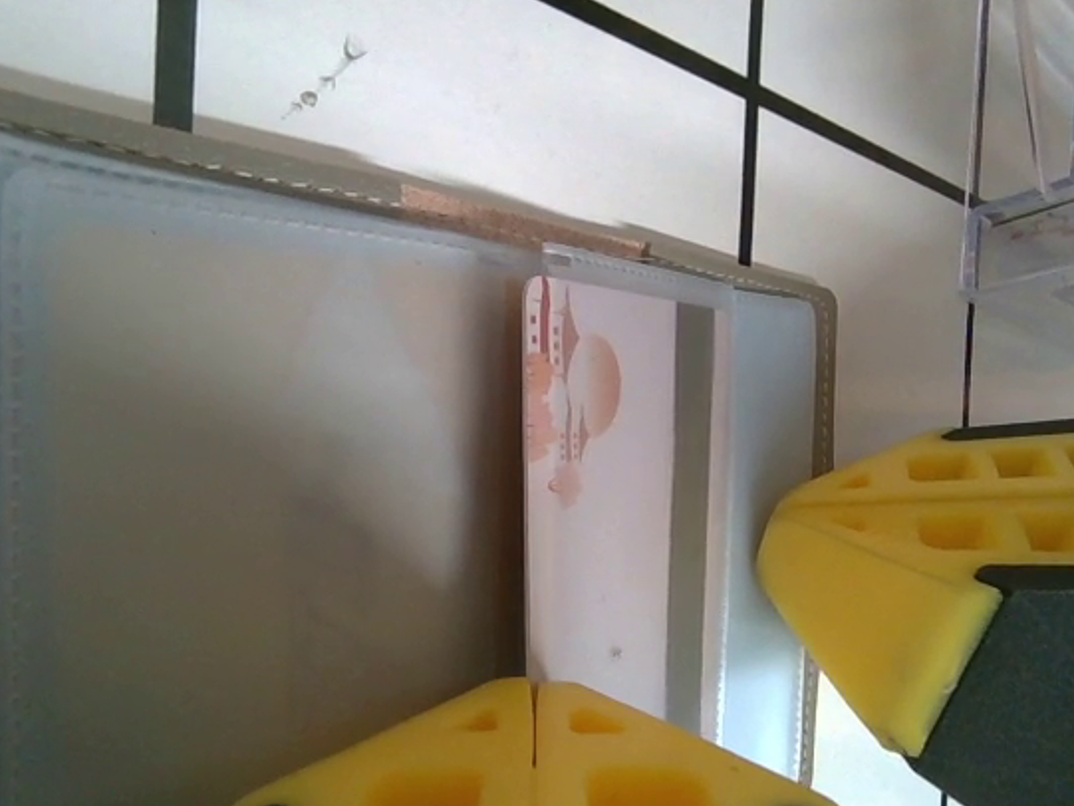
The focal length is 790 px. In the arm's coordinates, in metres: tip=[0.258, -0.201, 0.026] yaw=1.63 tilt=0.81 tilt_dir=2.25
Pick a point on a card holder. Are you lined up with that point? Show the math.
Card holder: pixel (251, 550)
Going straight down, the gripper lands at: (470, 691)
Offset right in the image ≈ -0.028 m
Offset up in the image ≈ 0.022 m
Image right, in the arm's axes = (cos(yaw), sin(yaw)) = (cos(1.63), sin(1.63)) = (-0.059, 0.998)
Image up, in the arm's axes = (-sin(yaw), cos(yaw)) = (-0.998, -0.059)
Move = offset right * image right + offset up * image up = -0.028 * (-0.059, 0.998) + 0.022 * (-0.998, -0.059) = (-0.020, -0.029) m
Target = tip + move = (0.258, -0.201) + (-0.020, -0.029) = (0.238, -0.230) m
Length of the move = sqrt((-0.020)^2 + (-0.029)^2) = 0.035 m
Lined up (within 0.02 m)? 0.035 >= 0.02, so no
